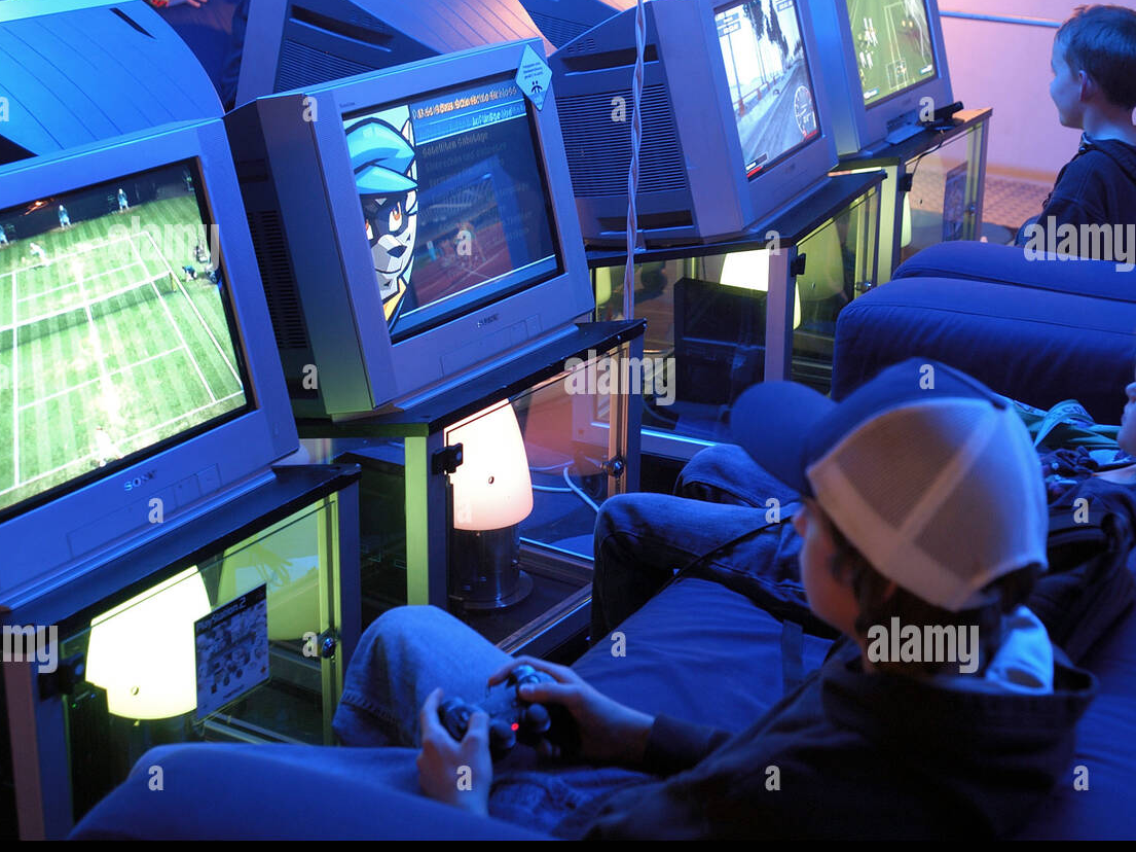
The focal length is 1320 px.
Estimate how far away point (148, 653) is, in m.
1.437
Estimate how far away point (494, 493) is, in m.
2.006
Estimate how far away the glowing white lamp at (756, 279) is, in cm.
265.6
